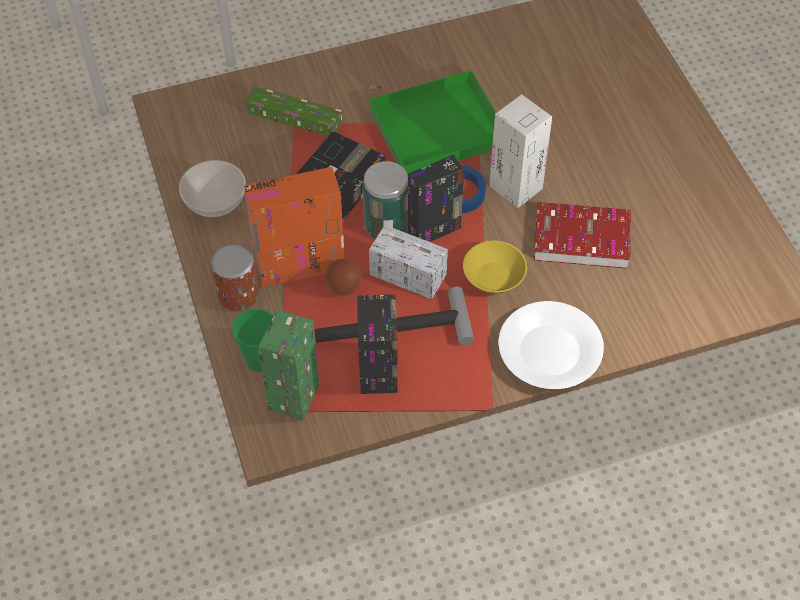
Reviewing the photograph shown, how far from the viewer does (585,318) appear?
7.710 feet

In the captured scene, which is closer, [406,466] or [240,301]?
[240,301]

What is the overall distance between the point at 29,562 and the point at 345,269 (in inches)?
41.98

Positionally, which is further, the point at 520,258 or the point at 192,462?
the point at 192,462

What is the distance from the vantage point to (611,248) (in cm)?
243.2

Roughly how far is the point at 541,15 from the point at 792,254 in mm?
771

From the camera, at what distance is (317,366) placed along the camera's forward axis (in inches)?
88.41

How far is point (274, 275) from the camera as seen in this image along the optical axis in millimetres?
2392

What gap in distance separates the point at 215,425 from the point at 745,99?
1.718 m

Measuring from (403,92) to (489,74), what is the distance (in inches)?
7.66

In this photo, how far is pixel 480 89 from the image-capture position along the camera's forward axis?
2664mm

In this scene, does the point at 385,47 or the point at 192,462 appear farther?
the point at 192,462

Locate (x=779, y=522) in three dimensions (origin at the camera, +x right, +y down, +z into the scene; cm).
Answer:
(83.6, 49.0, 290.5)

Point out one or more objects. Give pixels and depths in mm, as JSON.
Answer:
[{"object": "ball", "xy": [343, 277], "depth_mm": 2352}]

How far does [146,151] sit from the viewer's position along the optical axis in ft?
11.583

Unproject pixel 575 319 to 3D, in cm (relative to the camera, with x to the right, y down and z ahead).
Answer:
(31.4, 3.5, 235.6)

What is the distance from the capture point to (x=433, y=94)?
2685 mm

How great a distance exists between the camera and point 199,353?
316.2cm
